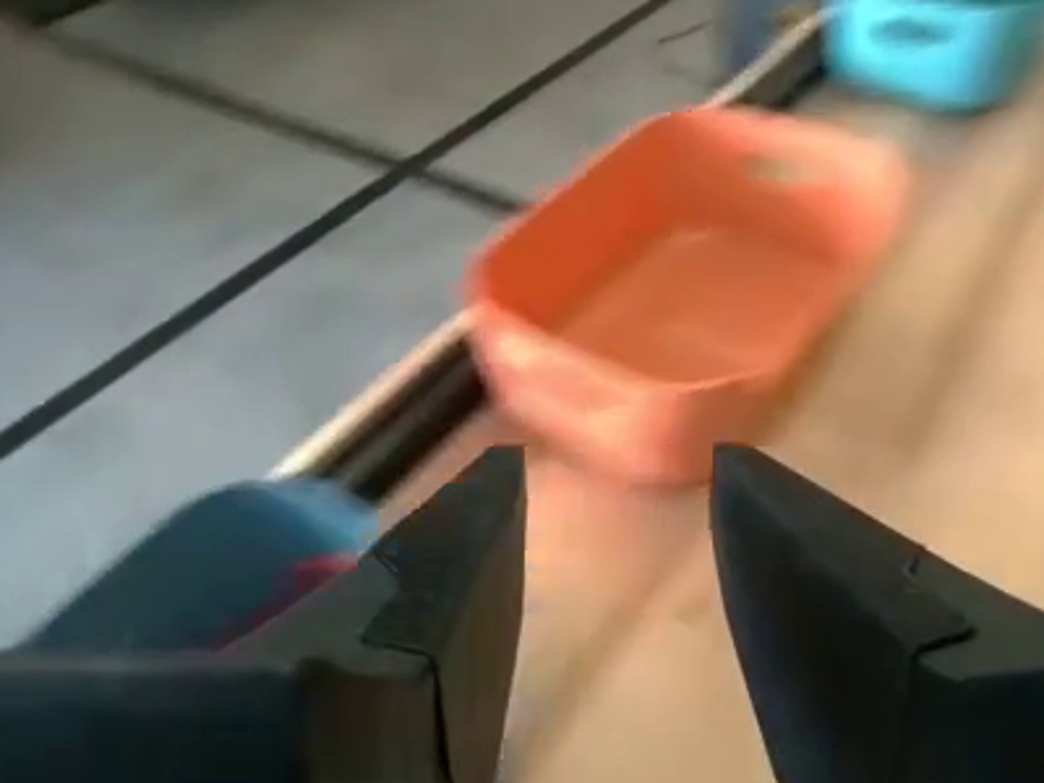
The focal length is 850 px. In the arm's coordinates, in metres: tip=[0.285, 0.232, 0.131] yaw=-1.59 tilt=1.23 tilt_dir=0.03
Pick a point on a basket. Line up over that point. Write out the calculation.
Basket: at (959, 14)
Going straight down, the gripper lands: below the picture
Gap right in the picture ≈ 0.177 m
Gap up in the picture ≈ 0.341 m
Picture right, in the arm's axes = (cos(yaw), sin(yaw)) = (cos(-1.59), sin(-1.59)) = (-0.019, -1.000)
Picture up, in the arm's axes = (-sin(yaw), cos(yaw)) = (1.000, -0.019)
Move = gap right * picture right + gap up * picture up = 0.177 * (-0.019, -1.000) + 0.341 * (1.000, -0.019) = (0.338, -0.183) m
Target = tip + move = (0.285, 0.232) + (0.338, -0.183) = (0.623, 0.049) m
Length of the move = sqrt(0.338^2 + (-0.183)^2) = 0.384 m
Lined up before moving (within 0.02 m)? 0.384 >= 0.02, so no
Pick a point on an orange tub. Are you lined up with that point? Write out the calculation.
Orange tub: at (659, 291)
Going straight down, the gripper lands: below the picture
Gap right in the picture ≈ 0.017 m
Gap up in the picture ≈ 0.209 m
Picture right, in the arm's axes = (cos(yaw), sin(yaw)) = (cos(-1.59), sin(-1.59)) = (-0.019, -1.000)
Picture up, in the arm's axes = (-sin(yaw), cos(yaw)) = (1.000, -0.019)
Move = gap right * picture right + gap up * picture up = 0.017 * (-0.019, -1.000) + 0.209 * (1.000, -0.019) = (0.209, -0.021) m
Target = tip + move = (0.285, 0.232) + (0.209, -0.021) = (0.494, 0.211) m
Length of the move = sqrt(0.209^2 + (-0.021)^2) = 0.210 m
Lined up (within 0.02 m)? 0.210 >= 0.02, so no
